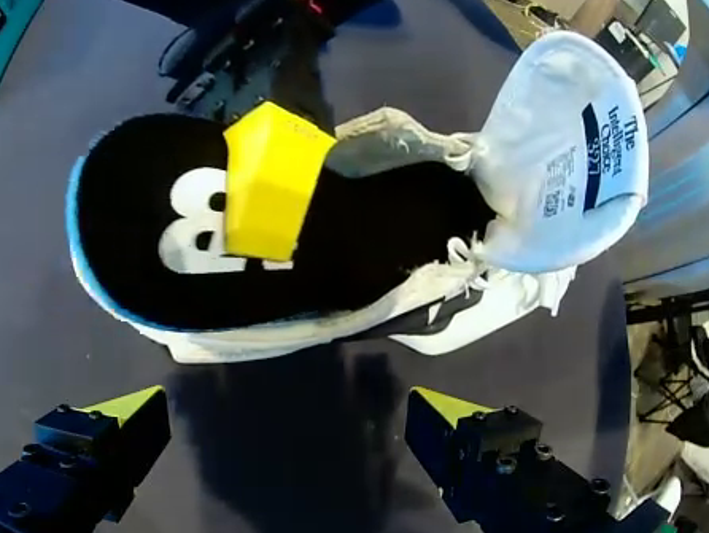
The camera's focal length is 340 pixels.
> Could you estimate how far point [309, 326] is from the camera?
About 11.0cm.
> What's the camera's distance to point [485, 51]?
About 30.2cm.
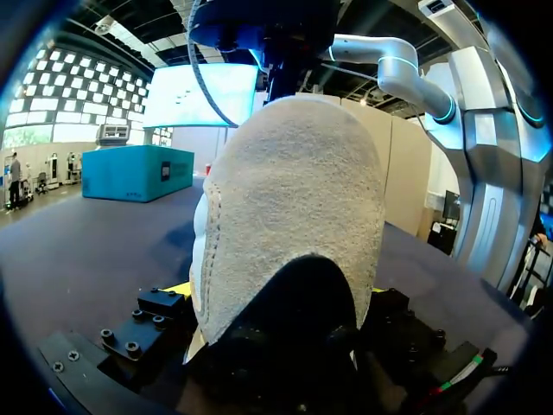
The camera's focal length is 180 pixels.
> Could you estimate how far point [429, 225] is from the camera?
About 200.7cm.
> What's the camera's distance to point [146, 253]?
About 16.5cm.
